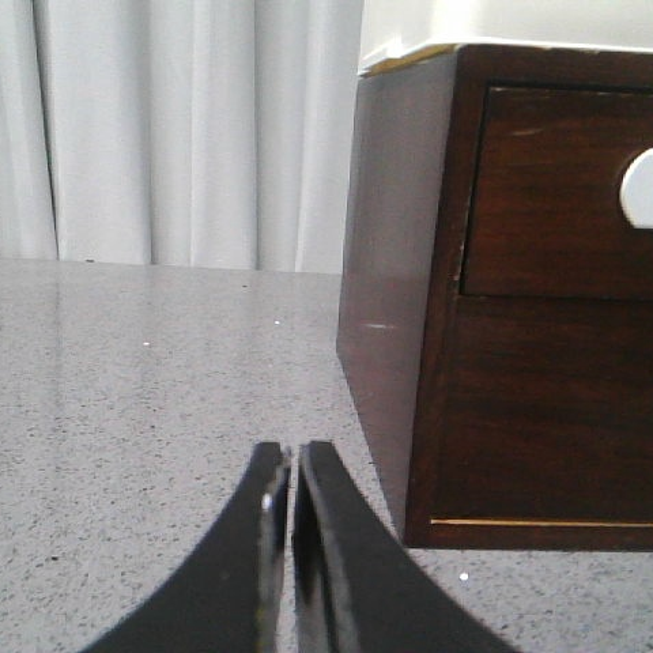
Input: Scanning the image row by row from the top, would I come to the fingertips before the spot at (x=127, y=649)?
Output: Yes.
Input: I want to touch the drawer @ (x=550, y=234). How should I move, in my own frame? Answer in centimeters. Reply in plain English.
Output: Move the gripper 10.1cm right, 0.4cm up and 15.5cm forward.
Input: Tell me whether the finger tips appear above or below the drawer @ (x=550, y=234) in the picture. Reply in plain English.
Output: The finger tips appear below the drawer @ (x=550, y=234) in the picture.
